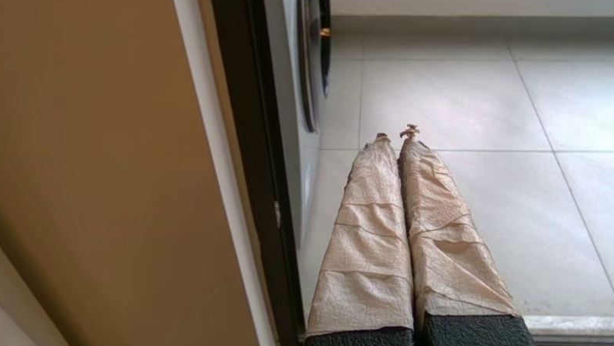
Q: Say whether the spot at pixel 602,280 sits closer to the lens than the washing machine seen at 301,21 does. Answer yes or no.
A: no
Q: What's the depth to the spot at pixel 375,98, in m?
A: approximately 1.799 metres
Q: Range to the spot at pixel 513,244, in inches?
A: approximately 48.8 inches
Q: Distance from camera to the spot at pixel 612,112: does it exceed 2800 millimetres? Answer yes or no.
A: no
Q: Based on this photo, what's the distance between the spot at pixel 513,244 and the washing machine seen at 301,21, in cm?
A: approximately 76.1 centimetres
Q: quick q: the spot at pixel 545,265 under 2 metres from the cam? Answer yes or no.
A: yes
